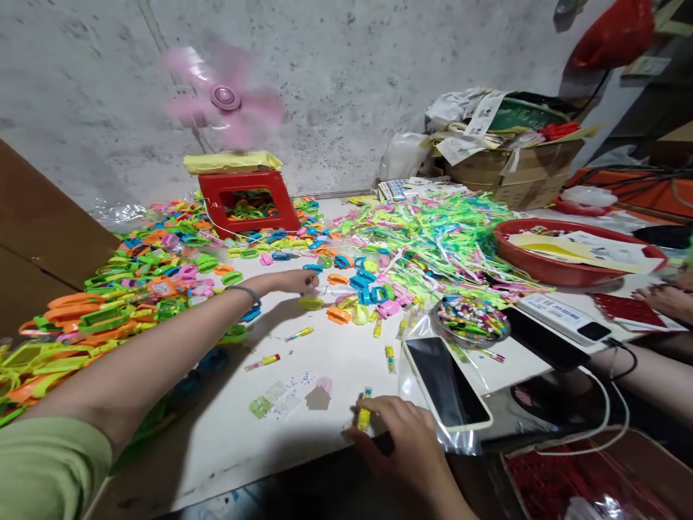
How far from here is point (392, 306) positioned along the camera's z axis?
1.712 ft

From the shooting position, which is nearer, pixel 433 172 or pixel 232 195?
pixel 232 195

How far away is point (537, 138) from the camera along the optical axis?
0.80m

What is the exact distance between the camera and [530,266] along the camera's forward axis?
620 millimetres

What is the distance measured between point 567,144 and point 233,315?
1304 millimetres

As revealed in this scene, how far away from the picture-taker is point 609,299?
1.799 ft

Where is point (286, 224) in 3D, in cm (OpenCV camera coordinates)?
(-22.9, -17.7, 83.5)

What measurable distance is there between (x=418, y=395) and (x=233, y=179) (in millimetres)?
835

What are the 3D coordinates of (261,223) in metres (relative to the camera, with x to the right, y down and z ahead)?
(-0.315, -0.179, 0.813)

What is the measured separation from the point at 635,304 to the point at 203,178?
1.20 m

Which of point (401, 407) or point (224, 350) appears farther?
point (224, 350)

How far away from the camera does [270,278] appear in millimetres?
368

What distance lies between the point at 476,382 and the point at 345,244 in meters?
0.54

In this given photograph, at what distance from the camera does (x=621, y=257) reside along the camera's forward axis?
21.87 inches

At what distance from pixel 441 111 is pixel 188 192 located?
48.38 inches

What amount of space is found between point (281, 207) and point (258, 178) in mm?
142

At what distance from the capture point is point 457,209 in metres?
0.81

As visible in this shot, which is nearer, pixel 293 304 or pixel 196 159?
pixel 293 304

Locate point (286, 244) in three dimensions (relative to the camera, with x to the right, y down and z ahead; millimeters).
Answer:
(-208, -72, 754)

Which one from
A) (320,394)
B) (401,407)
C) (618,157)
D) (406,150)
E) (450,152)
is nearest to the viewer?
(401,407)

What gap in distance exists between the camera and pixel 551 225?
0.72 metres

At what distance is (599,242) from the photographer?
2.099ft

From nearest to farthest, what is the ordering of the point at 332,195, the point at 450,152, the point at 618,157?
the point at 450,152
the point at 332,195
the point at 618,157
